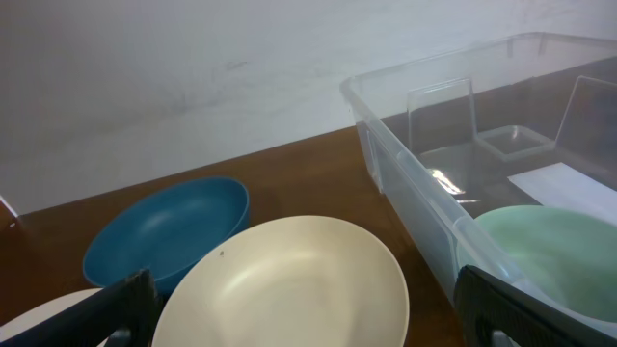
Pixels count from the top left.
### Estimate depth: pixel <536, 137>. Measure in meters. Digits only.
0.435

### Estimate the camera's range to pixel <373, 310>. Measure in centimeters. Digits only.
25.8

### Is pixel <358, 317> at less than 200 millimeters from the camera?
no

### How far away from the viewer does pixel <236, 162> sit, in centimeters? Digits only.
60.4

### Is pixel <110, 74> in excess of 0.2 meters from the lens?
yes

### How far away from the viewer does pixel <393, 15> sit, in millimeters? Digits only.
542

